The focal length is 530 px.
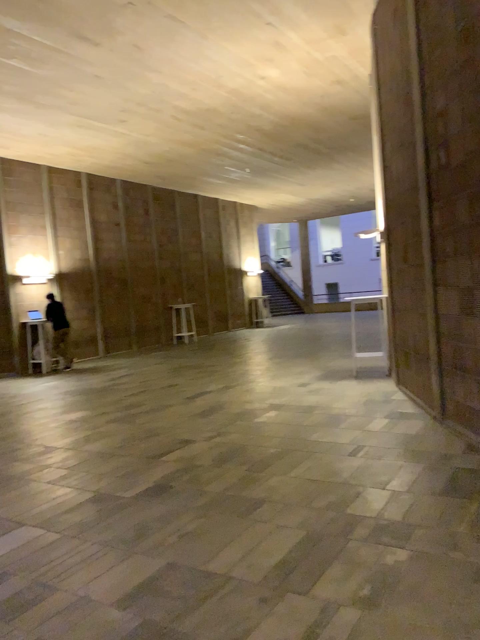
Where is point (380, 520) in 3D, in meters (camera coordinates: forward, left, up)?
(3.15, -0.84, -1.23)

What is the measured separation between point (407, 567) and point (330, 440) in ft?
7.21

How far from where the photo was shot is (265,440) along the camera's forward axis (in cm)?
498

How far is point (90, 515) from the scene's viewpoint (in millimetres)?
3584

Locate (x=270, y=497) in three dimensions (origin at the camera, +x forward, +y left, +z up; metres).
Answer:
(3.63, -0.21, -1.26)

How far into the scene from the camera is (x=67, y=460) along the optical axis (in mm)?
4809

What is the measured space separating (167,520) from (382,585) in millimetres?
1461

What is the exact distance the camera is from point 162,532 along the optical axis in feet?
10.6

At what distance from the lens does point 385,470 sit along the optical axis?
3967mm

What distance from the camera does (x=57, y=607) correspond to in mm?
2533

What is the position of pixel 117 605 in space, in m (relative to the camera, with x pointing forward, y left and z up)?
(2.52, 0.57, -1.38)

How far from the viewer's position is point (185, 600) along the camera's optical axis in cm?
251

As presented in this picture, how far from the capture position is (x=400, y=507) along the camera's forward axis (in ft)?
10.8

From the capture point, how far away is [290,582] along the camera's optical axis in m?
2.58
